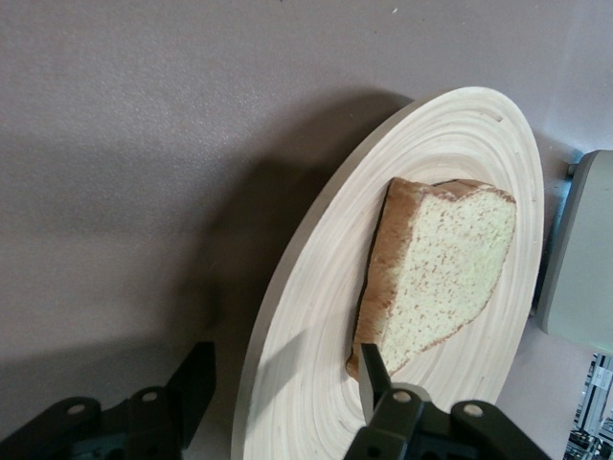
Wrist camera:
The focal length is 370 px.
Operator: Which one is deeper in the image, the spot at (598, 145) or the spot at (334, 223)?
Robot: The spot at (598, 145)
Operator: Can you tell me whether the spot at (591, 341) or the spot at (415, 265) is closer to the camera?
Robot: The spot at (415, 265)
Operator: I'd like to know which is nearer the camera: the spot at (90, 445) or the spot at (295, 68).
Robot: The spot at (90, 445)
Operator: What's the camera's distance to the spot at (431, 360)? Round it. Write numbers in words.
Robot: Twenty-eight centimetres
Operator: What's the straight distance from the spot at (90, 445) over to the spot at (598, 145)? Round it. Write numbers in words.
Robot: Sixty-six centimetres
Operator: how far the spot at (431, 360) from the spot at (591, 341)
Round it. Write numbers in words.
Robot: Twenty-eight centimetres
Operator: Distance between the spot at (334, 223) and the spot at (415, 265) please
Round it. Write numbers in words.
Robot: Six centimetres
